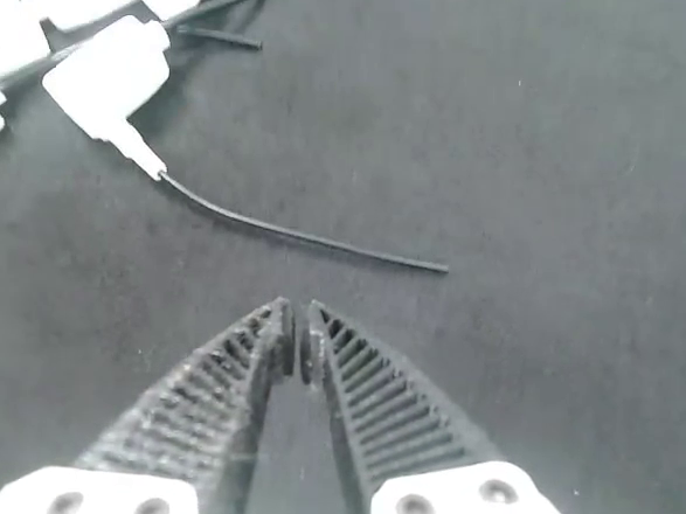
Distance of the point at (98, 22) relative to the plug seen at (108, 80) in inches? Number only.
1.9

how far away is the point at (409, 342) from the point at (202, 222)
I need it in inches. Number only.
4.0

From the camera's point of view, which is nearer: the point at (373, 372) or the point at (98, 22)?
point at (373, 372)

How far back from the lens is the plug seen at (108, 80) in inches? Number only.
9.1

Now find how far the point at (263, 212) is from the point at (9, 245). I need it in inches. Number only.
4.3

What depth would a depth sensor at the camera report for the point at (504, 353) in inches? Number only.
8.4

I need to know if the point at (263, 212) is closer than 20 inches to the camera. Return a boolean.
true

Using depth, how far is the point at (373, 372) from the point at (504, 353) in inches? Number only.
4.8

